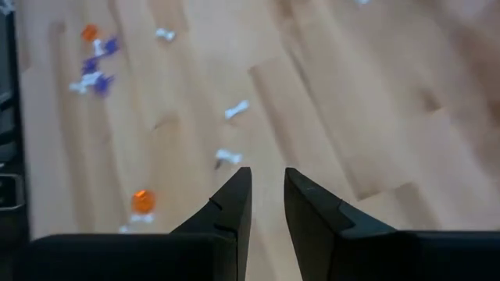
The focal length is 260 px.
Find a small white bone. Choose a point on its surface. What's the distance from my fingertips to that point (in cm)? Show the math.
Where the fingertips would meet: pixel (272, 182), depth ≈ 10.9 cm
Small white bone: pixel (242, 106), depth ≈ 25.3 cm
Ahead = object depth - fingertip depth = 25.3 - 10.9 = 14.4 cm
Right of the fingertips ≈ -1.6 cm
Down from the fingertips ≈ -5.1 cm
Distance = √(ahead² + right² + down²) = √(14.4² + (-1.6)² + (-5.1)²) = 15.4 cm
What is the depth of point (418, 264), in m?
0.037
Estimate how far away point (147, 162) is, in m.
0.273
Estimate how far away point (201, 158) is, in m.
0.255
